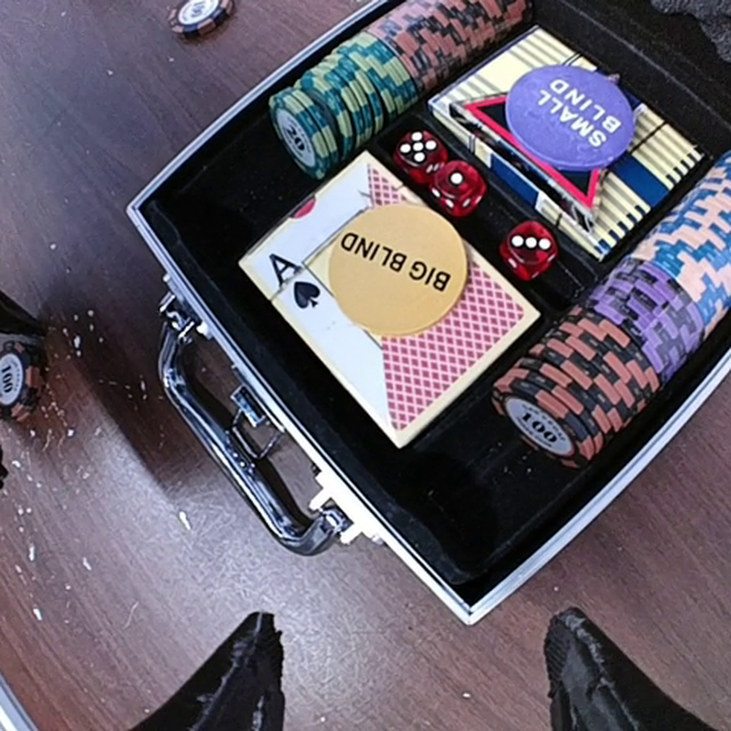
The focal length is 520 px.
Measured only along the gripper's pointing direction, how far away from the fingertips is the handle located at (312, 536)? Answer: 6.8 centimetres
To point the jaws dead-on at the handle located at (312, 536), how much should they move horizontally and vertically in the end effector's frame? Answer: Left 3.4 centimetres, down 3.5 centimetres
